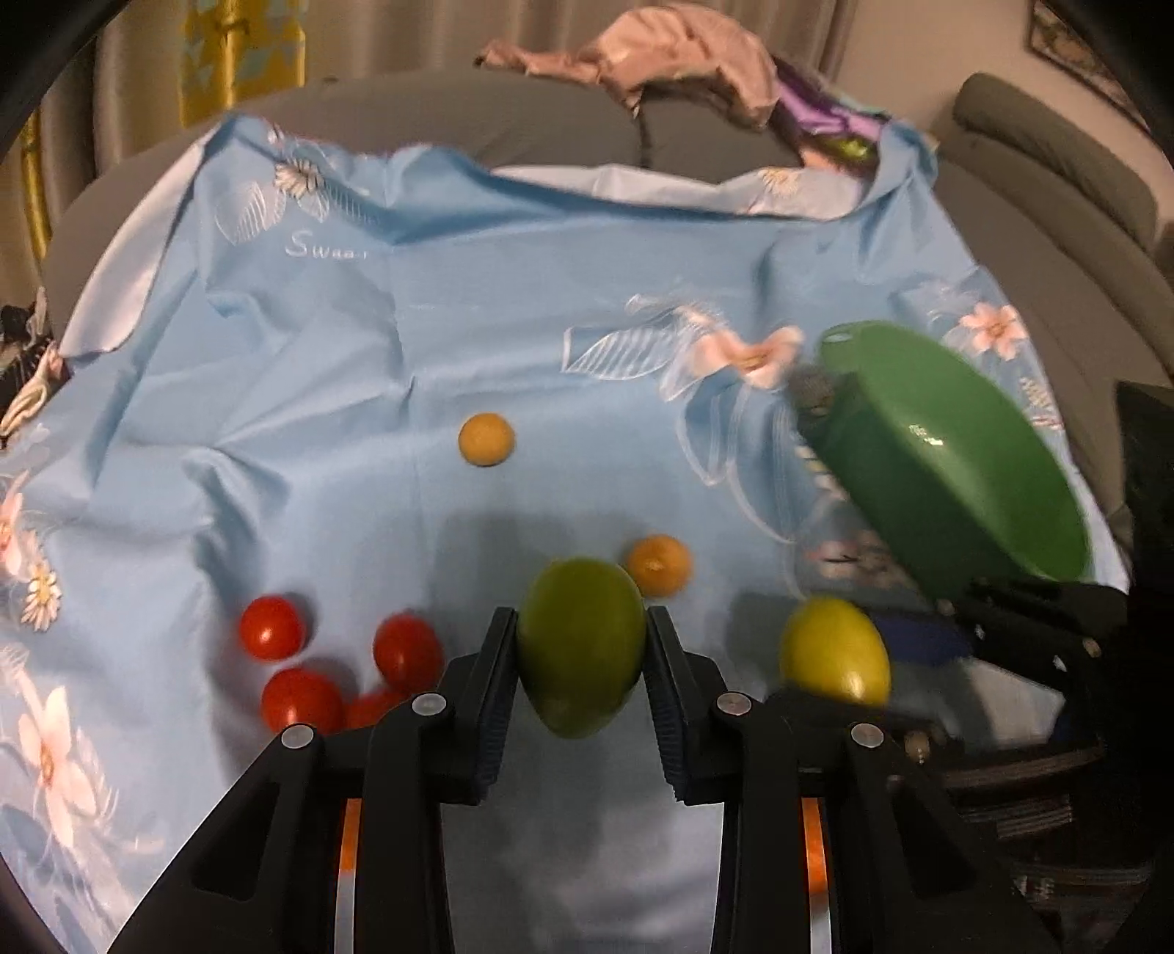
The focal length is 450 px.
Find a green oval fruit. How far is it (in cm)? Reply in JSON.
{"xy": [580, 660], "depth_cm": 9.6}
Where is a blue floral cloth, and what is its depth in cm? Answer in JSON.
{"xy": [367, 367], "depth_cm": 20.8}
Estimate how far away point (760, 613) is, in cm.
18.5
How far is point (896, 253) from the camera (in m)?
0.497
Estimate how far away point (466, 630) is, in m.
0.168
